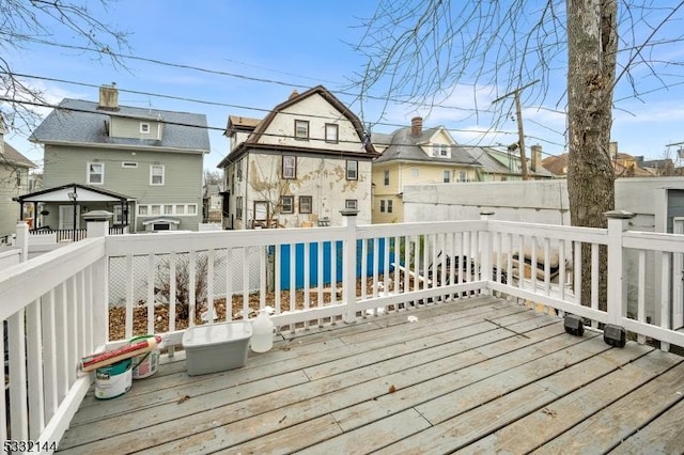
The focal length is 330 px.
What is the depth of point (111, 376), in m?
1.833
